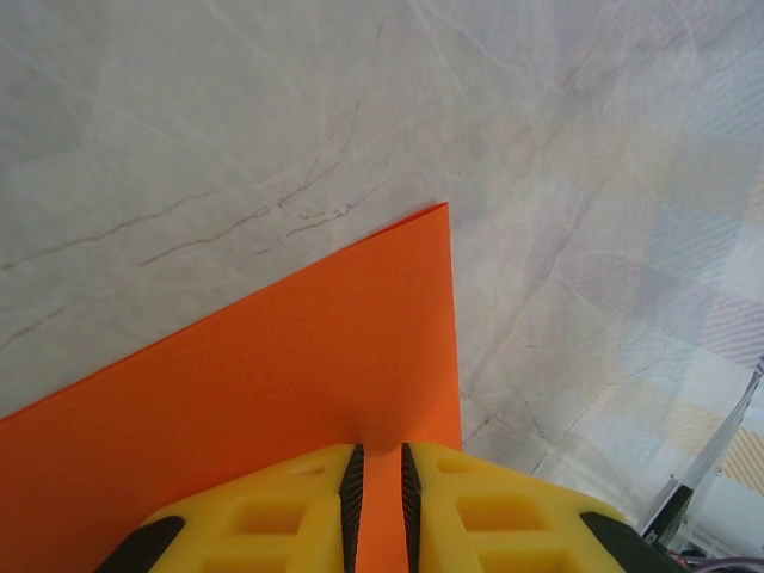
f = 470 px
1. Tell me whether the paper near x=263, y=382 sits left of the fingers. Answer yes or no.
Yes.
